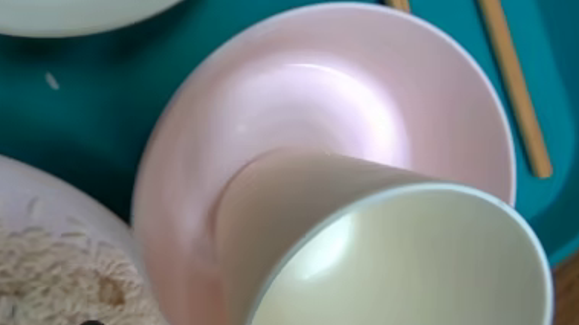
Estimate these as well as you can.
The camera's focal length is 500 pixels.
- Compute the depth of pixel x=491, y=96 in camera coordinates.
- 15.1 cm
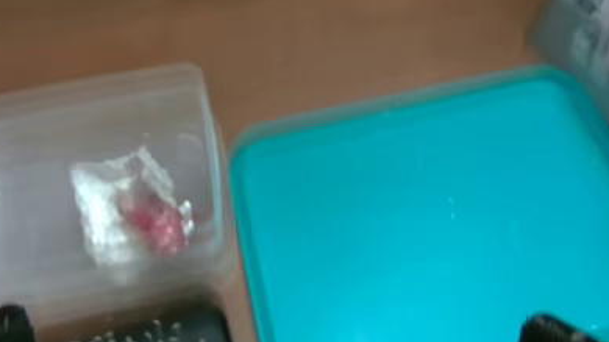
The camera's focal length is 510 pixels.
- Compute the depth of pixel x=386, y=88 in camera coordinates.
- 61.8 cm
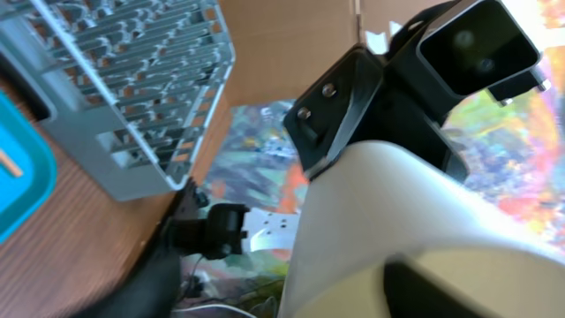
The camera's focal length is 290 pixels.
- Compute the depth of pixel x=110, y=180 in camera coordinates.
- 40.5 cm
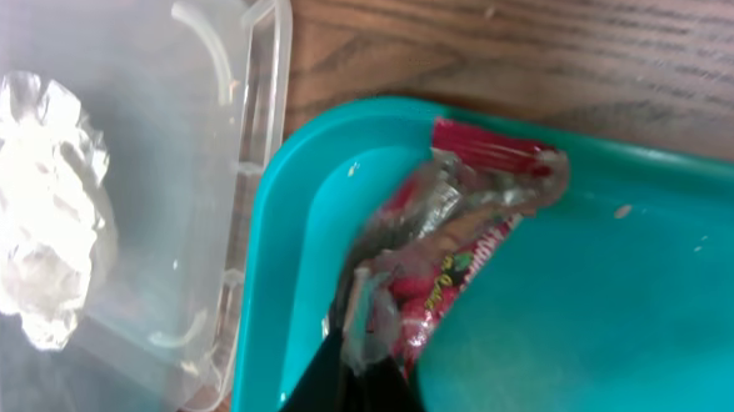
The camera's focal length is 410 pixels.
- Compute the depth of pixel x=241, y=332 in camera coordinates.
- 15.8 cm
